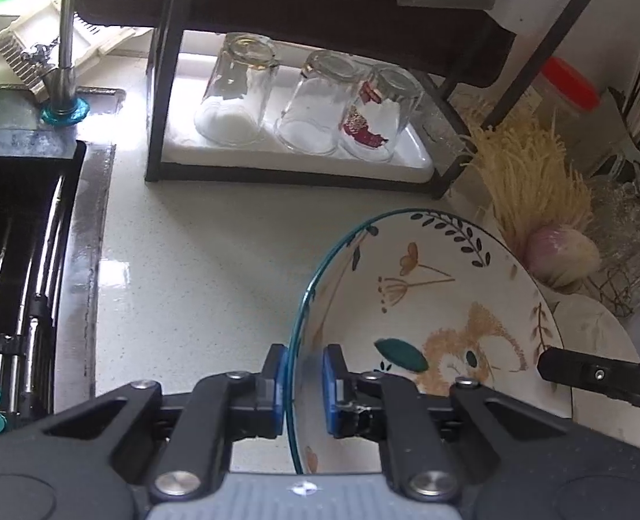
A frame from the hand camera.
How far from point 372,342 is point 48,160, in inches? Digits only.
11.1

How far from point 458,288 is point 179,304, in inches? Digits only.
6.7

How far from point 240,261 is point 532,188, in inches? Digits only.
9.6

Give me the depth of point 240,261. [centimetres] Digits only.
30.6

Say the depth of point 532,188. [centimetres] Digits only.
33.0

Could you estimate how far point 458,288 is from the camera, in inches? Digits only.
8.9

